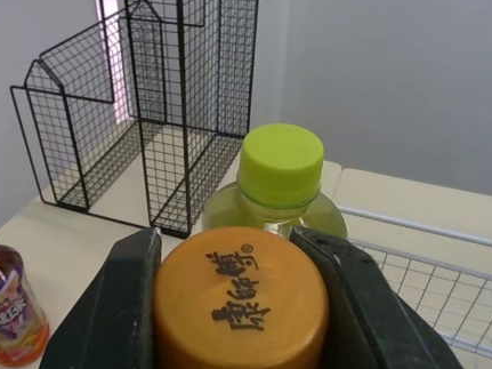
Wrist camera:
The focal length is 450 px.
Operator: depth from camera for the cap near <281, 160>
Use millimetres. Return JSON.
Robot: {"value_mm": 147}
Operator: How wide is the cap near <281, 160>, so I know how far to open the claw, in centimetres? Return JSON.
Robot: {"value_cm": 2.7}
